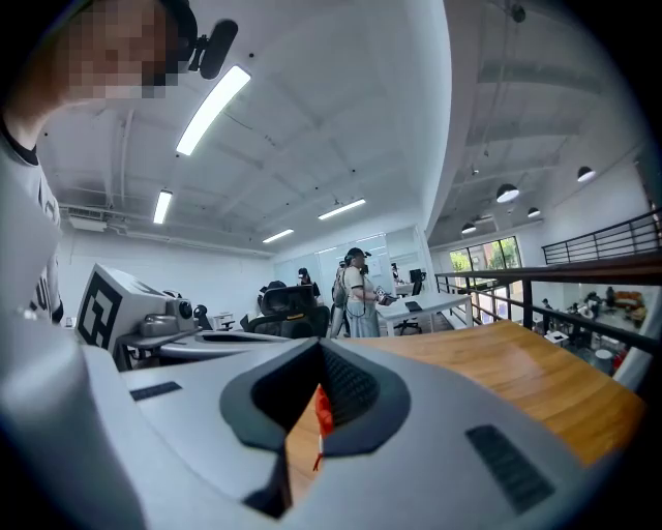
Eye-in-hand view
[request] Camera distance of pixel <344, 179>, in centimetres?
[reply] 351.2 cm
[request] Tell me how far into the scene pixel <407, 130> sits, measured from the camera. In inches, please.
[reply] 72.0 in
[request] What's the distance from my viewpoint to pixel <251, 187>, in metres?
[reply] 3.324 m
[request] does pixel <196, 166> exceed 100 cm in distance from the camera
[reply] yes
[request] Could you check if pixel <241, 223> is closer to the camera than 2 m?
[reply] no
